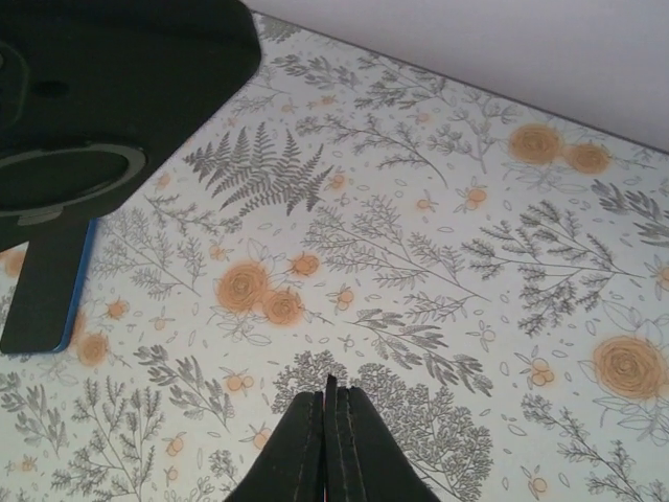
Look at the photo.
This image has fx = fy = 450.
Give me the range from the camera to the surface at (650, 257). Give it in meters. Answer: 0.311 m
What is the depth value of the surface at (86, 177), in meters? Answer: 0.141 m
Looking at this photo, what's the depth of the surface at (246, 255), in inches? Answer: 15.1 in
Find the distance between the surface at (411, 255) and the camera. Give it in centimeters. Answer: 35.0 cm
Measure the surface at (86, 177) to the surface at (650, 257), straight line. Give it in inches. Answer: 13.5 in
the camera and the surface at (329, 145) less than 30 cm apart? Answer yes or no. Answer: No
